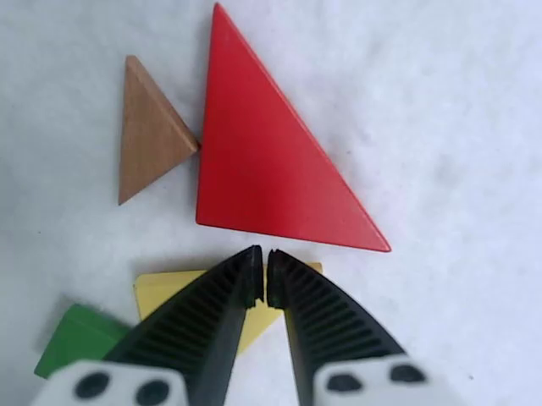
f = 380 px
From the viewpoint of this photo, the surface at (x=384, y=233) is 0.131 m away.
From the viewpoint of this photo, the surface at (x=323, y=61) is 0.114 m away.
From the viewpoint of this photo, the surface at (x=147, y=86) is 0.113 m away.
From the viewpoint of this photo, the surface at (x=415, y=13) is 0.109 m away.
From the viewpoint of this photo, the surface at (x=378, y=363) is 0.077 m away.
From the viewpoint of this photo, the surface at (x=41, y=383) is 0.161 m away.
